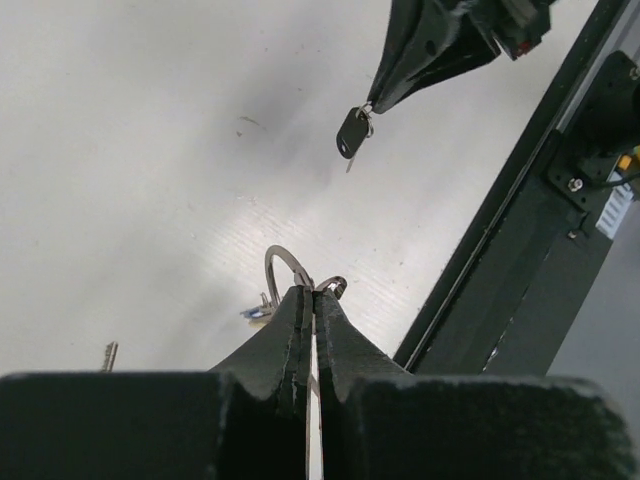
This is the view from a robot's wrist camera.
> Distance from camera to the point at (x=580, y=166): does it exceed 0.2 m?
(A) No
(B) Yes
B
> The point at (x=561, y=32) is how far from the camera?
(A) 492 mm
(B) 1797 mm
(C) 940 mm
A
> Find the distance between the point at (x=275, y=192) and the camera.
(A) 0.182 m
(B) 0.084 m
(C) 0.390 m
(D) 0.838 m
C
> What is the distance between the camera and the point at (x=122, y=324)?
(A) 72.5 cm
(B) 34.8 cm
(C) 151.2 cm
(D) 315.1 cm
B
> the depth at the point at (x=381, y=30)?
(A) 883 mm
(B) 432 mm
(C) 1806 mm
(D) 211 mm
B
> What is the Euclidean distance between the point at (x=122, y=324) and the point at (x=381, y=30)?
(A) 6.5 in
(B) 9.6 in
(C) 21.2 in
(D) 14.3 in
D
